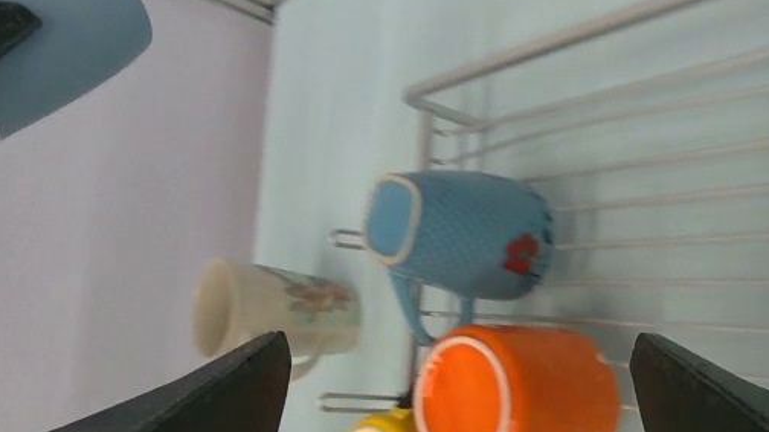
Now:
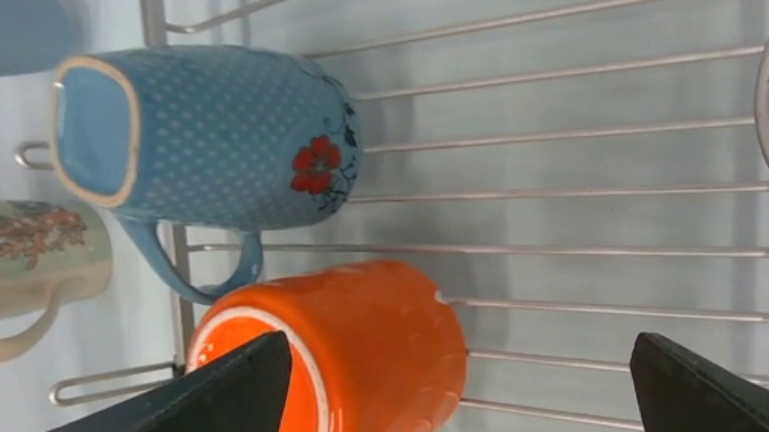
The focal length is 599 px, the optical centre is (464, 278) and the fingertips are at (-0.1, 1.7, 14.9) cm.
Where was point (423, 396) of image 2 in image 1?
[579, 428]
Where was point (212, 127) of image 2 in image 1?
[458, 219]
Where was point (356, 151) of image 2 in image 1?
[550, 247]
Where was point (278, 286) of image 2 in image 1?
[487, 326]
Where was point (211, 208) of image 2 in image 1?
[449, 273]
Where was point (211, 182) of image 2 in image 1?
[452, 255]
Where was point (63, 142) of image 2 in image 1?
[370, 222]
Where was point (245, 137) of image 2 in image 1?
[477, 228]
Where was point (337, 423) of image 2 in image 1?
[514, 430]
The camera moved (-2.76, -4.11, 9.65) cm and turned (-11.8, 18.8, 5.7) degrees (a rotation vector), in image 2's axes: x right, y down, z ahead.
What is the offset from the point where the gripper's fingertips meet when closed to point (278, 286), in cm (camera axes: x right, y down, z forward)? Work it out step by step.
Same point in image 1: (487, 326)
Lens distortion: small
With the camera's turn undone = (487, 326) rotated by (11.8, -18.8, -5.7) degrees = (283, 208)
Disparity in y = 208 − 286 = -78 px
Pixels from centre = 208 − 278 = -70 px
Depth = (focal length × move down − pixels from centre × move ahead) ÷ disparity = (599 × (-4.11) − (-70) × 9.65) ÷ (-78) = (-2461.89 − (-675.5)) ÷ (-78) = -1786.39 ÷ (-78) = 22.9 cm
Right of the camera = (x − centre x) × depth ÷ focal length = (278 − 464) × 22.9 ÷ 599 = -7.1 cm
Down from the camera = (y − centre y) × depth ÷ focal length = (286 − 278) × 22.9 ÷ 599 = 0.3 cm
Offset = (right, down, depth) − fingertips = (-7.1, 0.3, 22.9) − (-0.1, 1.7, 14.9) = (-7.0, -1.4, 8.0) cm
Between the fingers? no
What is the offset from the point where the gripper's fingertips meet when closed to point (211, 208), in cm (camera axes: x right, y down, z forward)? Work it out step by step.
Same point in image 1: (449, 273)
Lens distortion: small
With the camera's turn undone = (449, 273) rotated by (11.8, -18.8, -5.7) degrees = (233, 154)
Disparity in y = 154 − 208 = -54 px
Pixels from centre = 154 − 278 = -124 px
Depth = (focal length × move down − pixels from centre × move ahead) ÷ disparity = (599 × (-4.11) − (-124) × 9.65) ÷ (-54) = (-2461.89 − (-1196.6)) ÷ (-54) = -1265.29 ÷ (-54) = 23.4 cm
Right of the camera = (x − centre x) × depth ÷ focal length = (211 − 464) × 23.4 ÷ 599 = -9.9 cm
Down from the camera = (y − centre y) × depth ÷ focal length = (208 − 278) × 23.4 ÷ 599 = -2.7 cm
Offset = (right, down, depth) − fingertips = (-9.9, -2.7, 23.4) − (-0.1, 1.7, 14.9) = (-9.8, -4.4, 8.5) cm
Between the fingers? no
